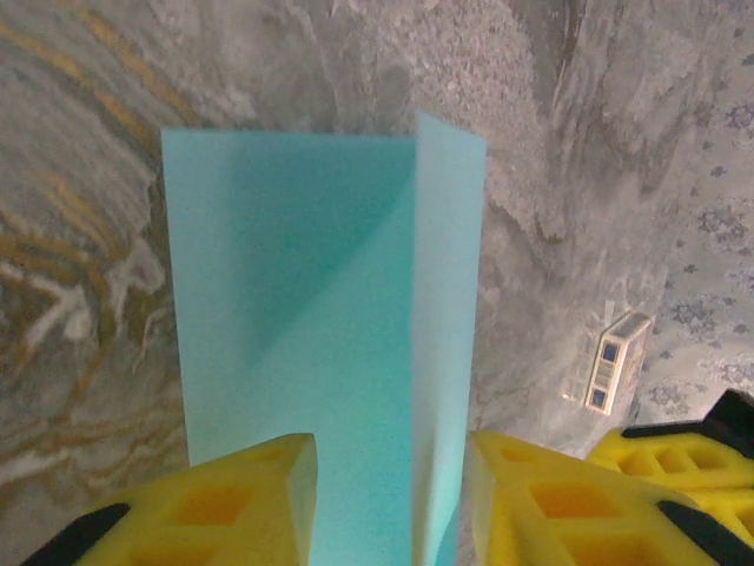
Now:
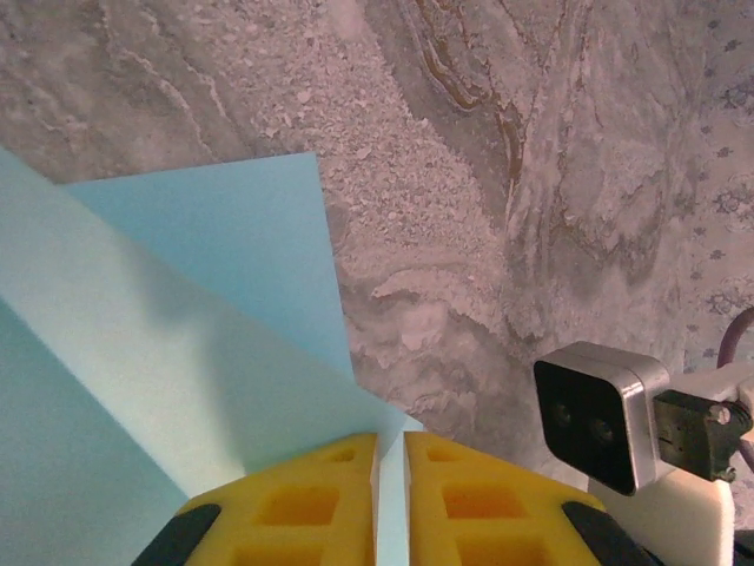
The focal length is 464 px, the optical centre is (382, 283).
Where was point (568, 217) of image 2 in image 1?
[605, 113]
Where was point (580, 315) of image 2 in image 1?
[596, 220]
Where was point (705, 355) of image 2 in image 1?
[685, 270]
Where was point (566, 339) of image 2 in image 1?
[581, 242]
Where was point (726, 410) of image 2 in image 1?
moved
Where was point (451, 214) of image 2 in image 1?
[505, 92]
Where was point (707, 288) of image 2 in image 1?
[701, 205]
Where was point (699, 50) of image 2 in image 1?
out of view
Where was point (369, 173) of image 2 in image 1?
[434, 30]
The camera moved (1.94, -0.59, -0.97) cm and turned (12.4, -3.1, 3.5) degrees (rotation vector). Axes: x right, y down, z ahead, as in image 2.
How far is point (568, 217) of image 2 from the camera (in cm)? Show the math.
Same point in image 1: (605, 113)
Lens distortion: small
Corrected for the turn = (605, 113) rotated by (-12.4, 3.1, -3.5) degrees = (615, 204)
Parallax in x = 615 - 568 = 47 px
Pixels from centre = 615 - 382 = 233 px
Depth = (focal length × move right - pixels from centre × move ahead) / parallax = (464 × 1.94 - 233 × (-0.97)) / 47 = (900.16 - (-226.01)) / 47 = 1126.17 / 47 = 24.0 cm
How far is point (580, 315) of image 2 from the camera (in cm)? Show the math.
Same point in image 1: (596, 220)
Lens distortion: small
Corrected for the turn = (596, 220) rotated by (-12.4, 3.1, -3.5) degrees = (624, 307)
Parallax in x = 624 - 580 = 44 px
Pixels from centre = 624 - 382 = 242 px
Depth = (focal length × move right - pixels from centre × move ahead) / parallax = (464 × 1.94 - 242 × (-0.97)) / 44 = (900.16 - (-234.74)) / 44 = 1134.9 / 44 = 25.8 cm
